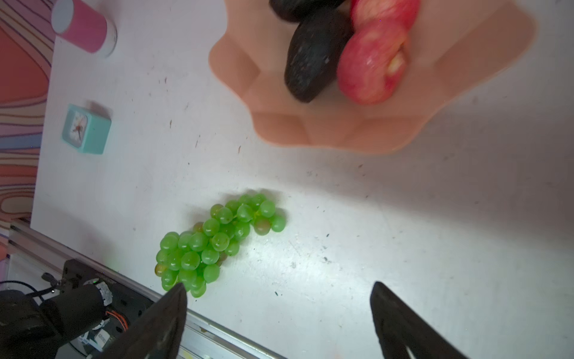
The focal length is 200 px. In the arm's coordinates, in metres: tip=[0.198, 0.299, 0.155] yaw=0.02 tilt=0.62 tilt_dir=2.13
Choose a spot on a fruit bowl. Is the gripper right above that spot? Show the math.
Fruit bowl: at (469, 38)
Going straight down, the gripper lands at: (317, 233)
Error right in the image ≈ 0.125 m
Error up in the image ≈ 0.157 m
Image right, in the arm's axes = (cos(yaw), sin(yaw)) = (cos(0.02), sin(0.02)) = (1.000, 0.020)
Image up, in the arm's axes = (-sin(yaw), cos(yaw)) = (-0.020, 1.000)
Move = error right · image right + error up · image up = 0.125 · (1.000, 0.020) + 0.157 · (-0.020, 1.000) = (0.122, 0.160) m
Goal = tip + move = (0.198, 0.299) + (0.122, 0.160) = (0.320, 0.459) m
Length of the move = √(0.122² + 0.160²) = 0.201 m
Lined up (within 0.02 m)? 0.201 ≥ 0.02, so no
